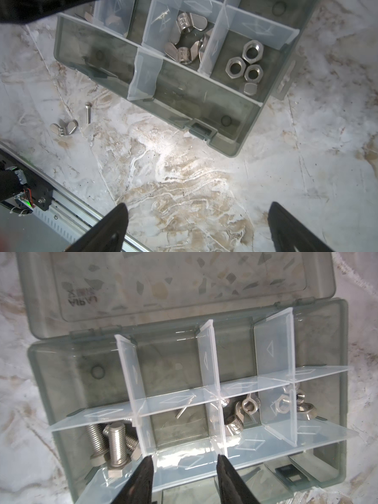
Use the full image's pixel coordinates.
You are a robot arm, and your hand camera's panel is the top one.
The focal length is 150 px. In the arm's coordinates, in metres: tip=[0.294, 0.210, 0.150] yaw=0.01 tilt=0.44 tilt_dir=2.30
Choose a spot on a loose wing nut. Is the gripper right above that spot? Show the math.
Loose wing nut: pixel (64, 128)
Spot straight below the gripper: (222, 150)
Offset right in the picture ~ -0.312 m
Offset up in the picture ~ 0.022 m
Picture right, in the arm's axes = (cos(yaw), sin(yaw)) = (cos(0.01), sin(0.01)) = (1.000, 0.010)
Picture up, in the arm's axes = (-sin(yaw), cos(yaw)) = (-0.010, 1.000)
Move = offset right * picture right + offset up * picture up = -0.312 * (1.000, 0.010) + 0.022 * (-0.010, 1.000) = (-0.312, 0.019) m
Goal = tip + move = (0.294, 0.210) + (-0.312, 0.019) = (-0.018, 0.229) m
Length of the move = sqrt((-0.312)**2 + 0.019**2) = 0.313 m
Lined up (within 0.02 m)? 0.313 >= 0.02, so no
